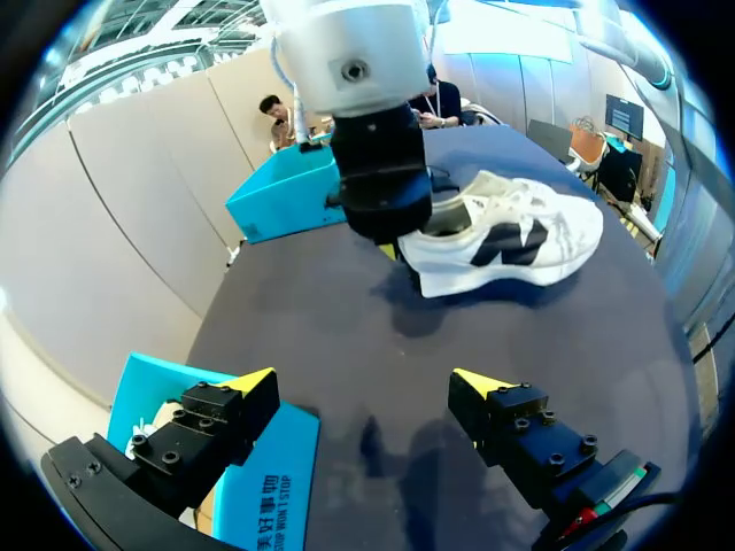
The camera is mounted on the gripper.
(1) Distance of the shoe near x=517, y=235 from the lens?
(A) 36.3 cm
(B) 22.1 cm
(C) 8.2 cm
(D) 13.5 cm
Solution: B
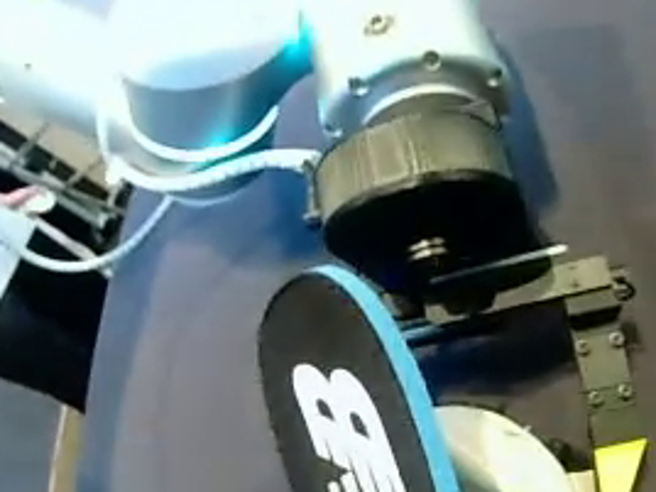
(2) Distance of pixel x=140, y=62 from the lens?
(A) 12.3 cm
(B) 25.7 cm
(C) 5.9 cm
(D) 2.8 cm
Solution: B
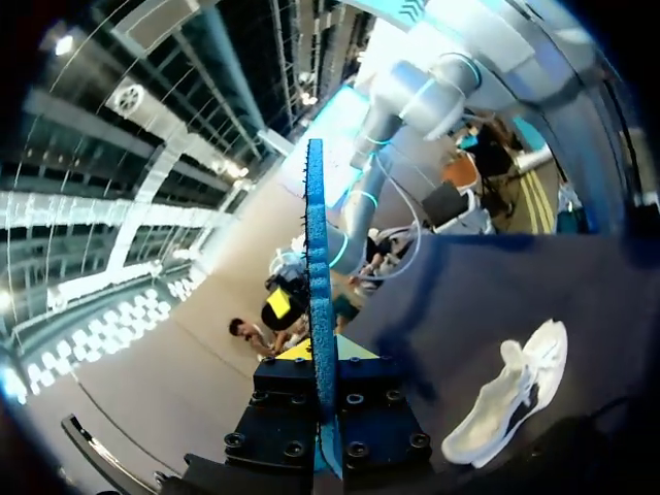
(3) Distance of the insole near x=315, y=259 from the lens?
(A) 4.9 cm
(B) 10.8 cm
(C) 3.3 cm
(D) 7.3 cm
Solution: D
